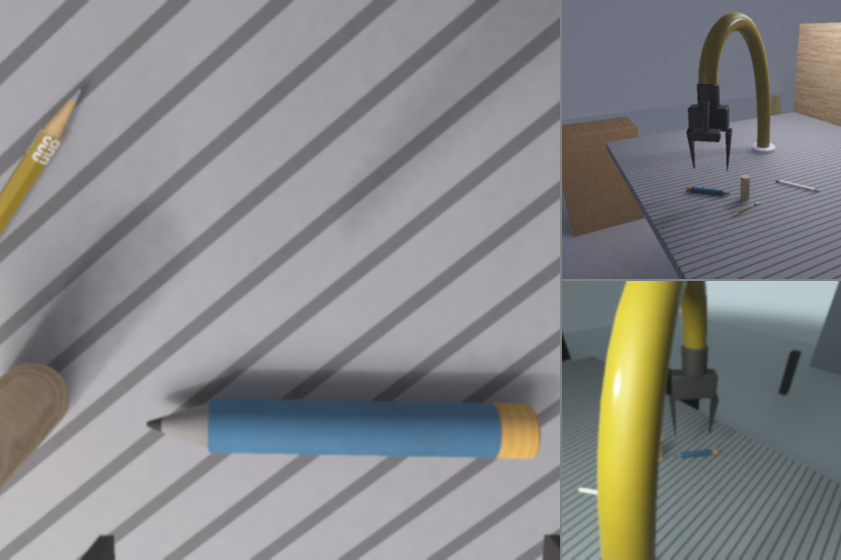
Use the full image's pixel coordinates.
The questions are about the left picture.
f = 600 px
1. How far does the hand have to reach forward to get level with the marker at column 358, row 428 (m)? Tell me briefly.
The marker at column 358, row 428: 0.064 m.
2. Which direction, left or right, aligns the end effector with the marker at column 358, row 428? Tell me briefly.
Right, no doubt.
